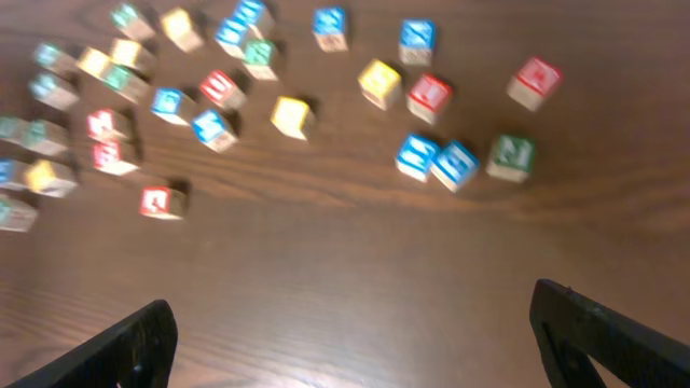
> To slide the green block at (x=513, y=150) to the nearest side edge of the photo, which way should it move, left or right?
right
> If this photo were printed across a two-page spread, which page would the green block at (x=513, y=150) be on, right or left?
right
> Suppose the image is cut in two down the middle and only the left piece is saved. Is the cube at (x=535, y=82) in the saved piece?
no
